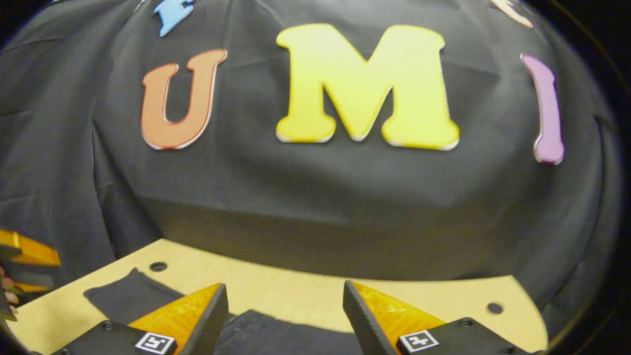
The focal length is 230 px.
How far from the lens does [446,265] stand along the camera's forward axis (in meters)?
0.502

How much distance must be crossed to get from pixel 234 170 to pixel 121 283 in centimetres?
43.1

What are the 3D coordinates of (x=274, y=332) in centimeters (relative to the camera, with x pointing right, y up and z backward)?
(-6.0, -30.0, -29.5)

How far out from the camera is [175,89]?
1.803 feet

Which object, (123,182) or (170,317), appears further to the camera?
(123,182)

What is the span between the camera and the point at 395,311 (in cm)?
9.4

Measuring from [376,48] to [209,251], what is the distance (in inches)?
29.99

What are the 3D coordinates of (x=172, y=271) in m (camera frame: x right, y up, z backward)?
(-0.354, -0.266, -0.433)

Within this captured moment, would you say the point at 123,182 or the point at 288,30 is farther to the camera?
the point at 123,182

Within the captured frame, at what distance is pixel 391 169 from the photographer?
18.36 inches

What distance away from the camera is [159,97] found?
1.851 ft

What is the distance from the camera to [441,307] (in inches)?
16.16

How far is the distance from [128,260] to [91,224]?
0.998ft

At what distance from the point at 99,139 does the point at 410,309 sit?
1006 millimetres

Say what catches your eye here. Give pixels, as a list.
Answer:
- light wooden desk (296, 292)

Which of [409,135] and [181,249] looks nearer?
[409,135]

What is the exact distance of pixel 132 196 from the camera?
1.926 feet

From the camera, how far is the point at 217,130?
0.520 meters
